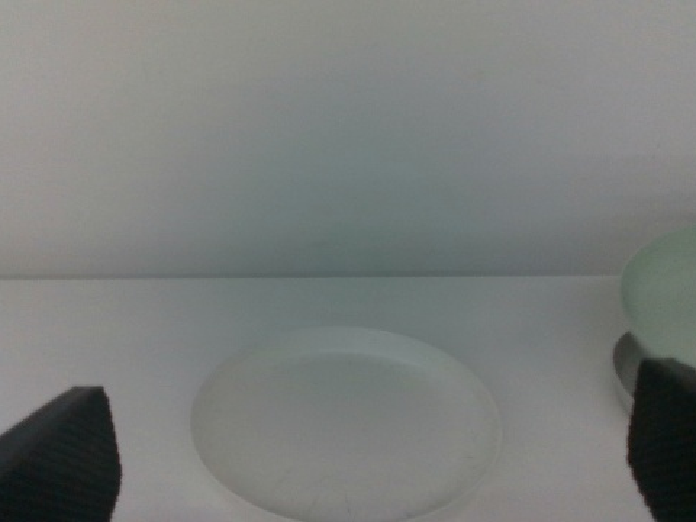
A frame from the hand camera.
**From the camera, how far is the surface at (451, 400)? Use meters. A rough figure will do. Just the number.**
0.43

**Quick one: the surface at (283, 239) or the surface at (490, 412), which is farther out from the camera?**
surface at (283, 239)

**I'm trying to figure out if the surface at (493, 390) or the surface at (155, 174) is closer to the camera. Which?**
surface at (493, 390)

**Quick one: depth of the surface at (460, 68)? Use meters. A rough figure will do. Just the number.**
0.58

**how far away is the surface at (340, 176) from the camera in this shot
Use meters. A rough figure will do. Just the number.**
0.62

